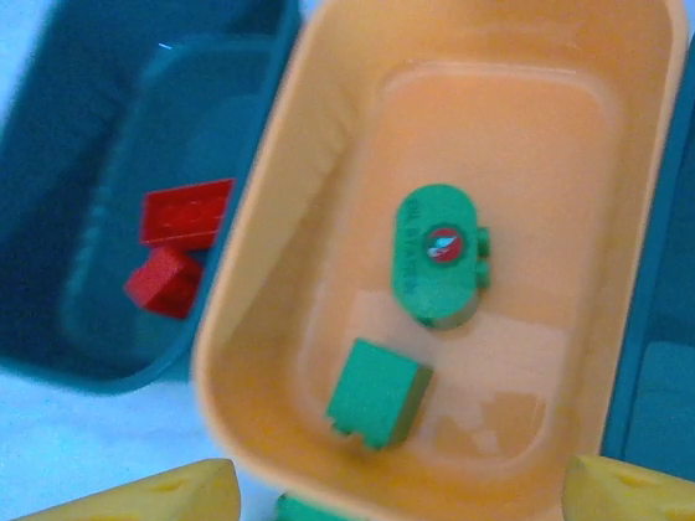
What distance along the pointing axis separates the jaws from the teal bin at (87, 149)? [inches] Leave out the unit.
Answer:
9.9
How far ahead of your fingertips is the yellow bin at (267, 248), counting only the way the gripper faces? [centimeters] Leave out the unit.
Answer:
14.6
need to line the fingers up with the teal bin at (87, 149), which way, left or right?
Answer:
left
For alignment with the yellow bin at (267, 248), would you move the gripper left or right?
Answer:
left
